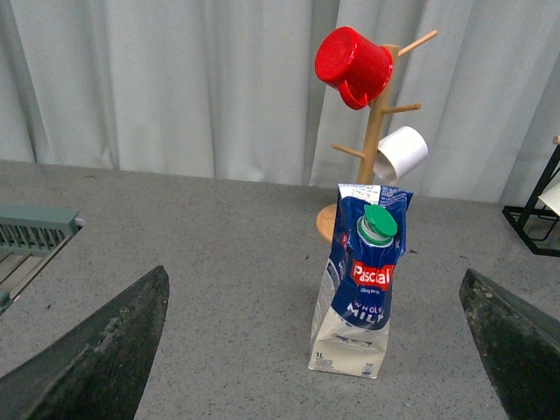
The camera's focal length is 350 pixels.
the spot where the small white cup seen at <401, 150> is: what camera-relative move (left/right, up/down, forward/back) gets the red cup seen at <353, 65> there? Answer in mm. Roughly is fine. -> 94 mm right / 76 mm down / 114 mm forward.
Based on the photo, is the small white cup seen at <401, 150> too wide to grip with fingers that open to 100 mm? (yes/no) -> No.
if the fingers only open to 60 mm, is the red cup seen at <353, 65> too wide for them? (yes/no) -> Yes.
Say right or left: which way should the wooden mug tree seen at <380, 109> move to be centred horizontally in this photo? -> Left.
